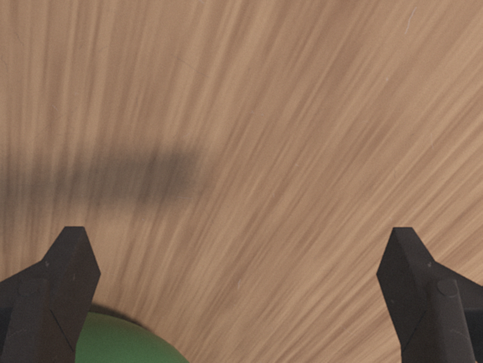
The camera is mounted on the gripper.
- gripper axis vs the surface at (417, 184): inside 2 inches? Reply YES or NO.
- NO
- gripper axis vs the surface at (387, 13): inside 1.4 inches? Reply YES or NO.
- NO
- gripper axis vs the surface at (29, 72): inside 1.4 inches? Reply YES or NO.
- NO
- how far till the fingertips are even with the surface at (29, 72)
- 2.5 inches
- 5.6 inches forward along the gripper axis — would that still leave it short of the surface at (387, 13)? Reply YES or NO.
- NO
- How far forward is the surface at (417, 184), measured from the fingertips along where the gripper points?
- 2.3 inches
